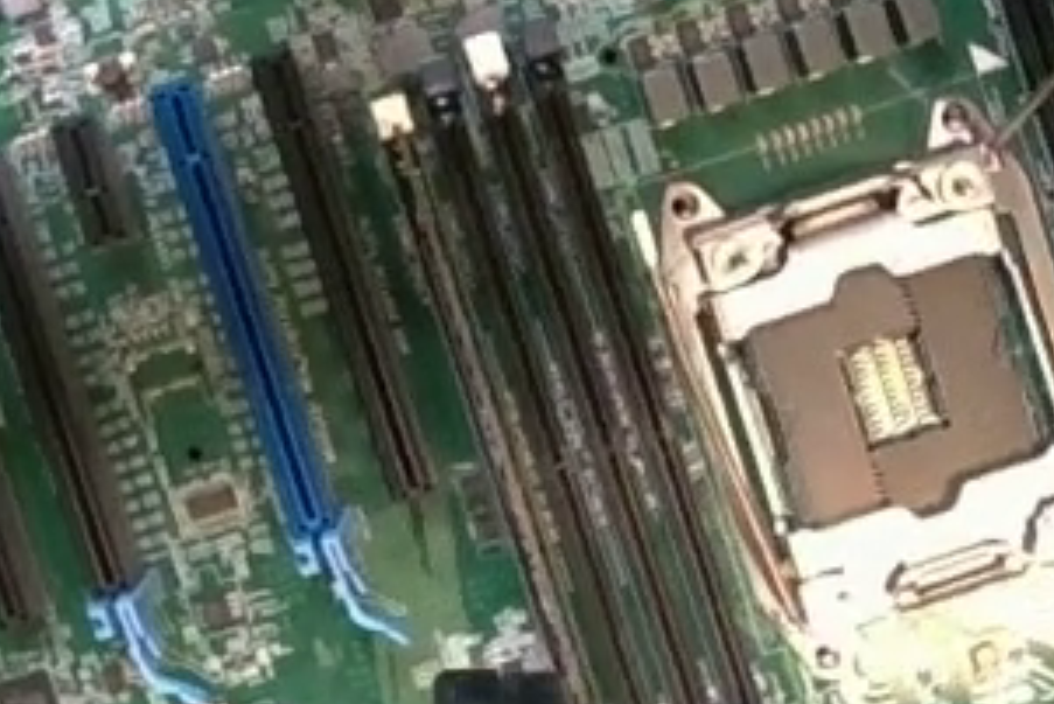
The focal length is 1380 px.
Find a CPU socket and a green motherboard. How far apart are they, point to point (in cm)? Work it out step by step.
CPU socket: pixel (877, 348), depth ≈ 27.0 cm
Green motherboard: pixel (397, 457), depth ≈ 26.2 cm
Offset across the image ≈ 9.6 cm
Depth offset = 27.0 - 26.2 = 0.8 cm
Distance = sqrt(offset across the image^2 + depth offset^2) = sqrt(9.6^2 + 0.8^2) = 9.6 cm
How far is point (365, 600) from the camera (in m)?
0.266
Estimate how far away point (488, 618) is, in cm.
27.3
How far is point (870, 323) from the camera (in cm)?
26.9
